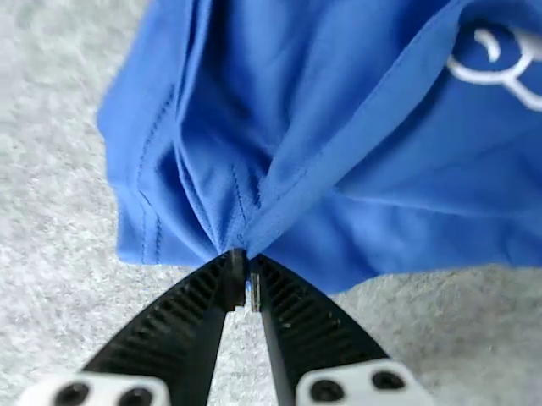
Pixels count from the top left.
the spot at pixel (59, 386) distance to camera: 7 cm
the spot at pixel (56, 300) distance to camera: 18 cm
the spot at pixel (288, 296) distance to camera: 11 cm
the spot at pixel (150, 286) distance to camera: 17 cm
the spot at pixel (242, 320) distance to camera: 18 cm
the spot at pixel (502, 293) distance to camera: 17 cm
estimated depth of the spot at pixel (18, 194): 16 cm
